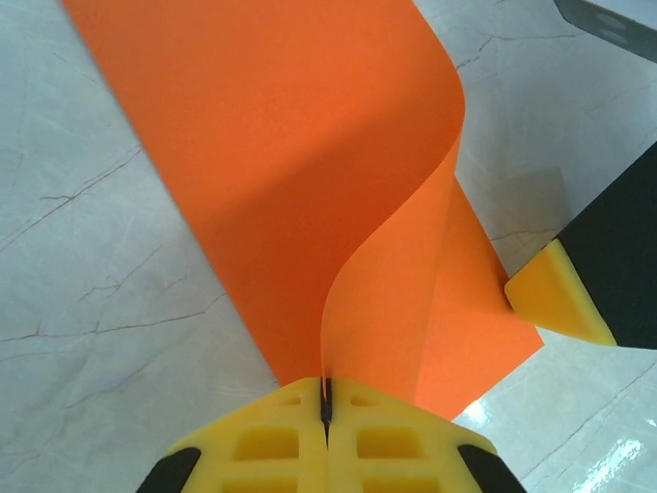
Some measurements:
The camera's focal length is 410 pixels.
Which sits further from the lens, the point at (35, 156) or the point at (456, 317)? Answer: point at (456, 317)
depth from camera for the sheet at (289, 154)
Give it in inches. Digits only. Answer: 5.4
What's the camera's distance to the point at (489, 328) in inches? Digits only. Answer: 6.0
In this picture, how far from the camera is the point at (567, 326) in inches? Digits only. Answer: 5.1
